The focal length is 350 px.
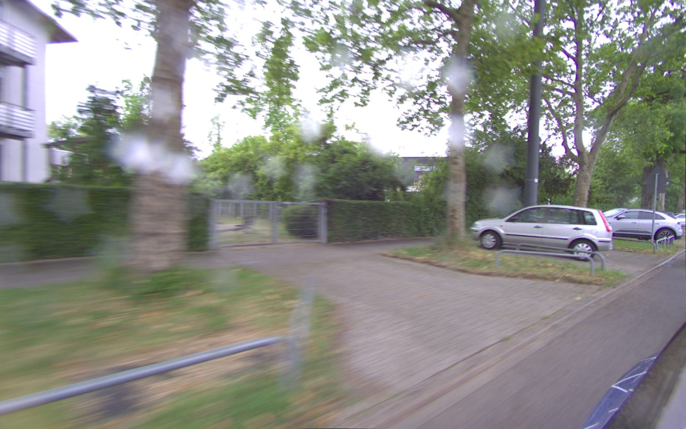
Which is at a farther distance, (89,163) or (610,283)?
(89,163)

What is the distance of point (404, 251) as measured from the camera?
375 inches

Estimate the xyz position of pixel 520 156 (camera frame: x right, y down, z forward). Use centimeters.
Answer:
(1047, -298, 2040)

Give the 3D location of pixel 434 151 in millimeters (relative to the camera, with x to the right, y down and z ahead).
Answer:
(4588, -2694, 16915)

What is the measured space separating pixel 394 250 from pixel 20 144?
53.9 feet

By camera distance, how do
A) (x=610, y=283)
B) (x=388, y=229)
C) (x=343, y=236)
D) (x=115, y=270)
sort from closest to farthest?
(x=115, y=270), (x=610, y=283), (x=343, y=236), (x=388, y=229)

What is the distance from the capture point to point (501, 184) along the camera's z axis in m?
19.2

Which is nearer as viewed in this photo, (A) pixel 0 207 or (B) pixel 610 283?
(A) pixel 0 207

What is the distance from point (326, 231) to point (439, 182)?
704 cm

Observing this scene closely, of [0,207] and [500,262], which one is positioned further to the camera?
[500,262]

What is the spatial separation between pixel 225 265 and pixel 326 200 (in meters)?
4.89

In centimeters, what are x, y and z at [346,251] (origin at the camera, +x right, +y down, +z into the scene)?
(20, 107, 945)

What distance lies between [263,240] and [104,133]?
4995mm

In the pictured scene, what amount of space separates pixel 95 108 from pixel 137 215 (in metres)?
4.96

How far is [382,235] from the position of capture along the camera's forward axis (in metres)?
13.0

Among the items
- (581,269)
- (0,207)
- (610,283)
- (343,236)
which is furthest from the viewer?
(343,236)

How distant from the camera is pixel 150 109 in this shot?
4.77 m

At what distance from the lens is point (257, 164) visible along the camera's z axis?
26.8 meters

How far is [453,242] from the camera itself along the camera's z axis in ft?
31.1

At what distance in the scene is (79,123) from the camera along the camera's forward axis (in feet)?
29.1

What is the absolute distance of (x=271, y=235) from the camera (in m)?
12.5

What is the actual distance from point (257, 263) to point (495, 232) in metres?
7.77

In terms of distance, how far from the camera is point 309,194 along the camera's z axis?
43.3ft
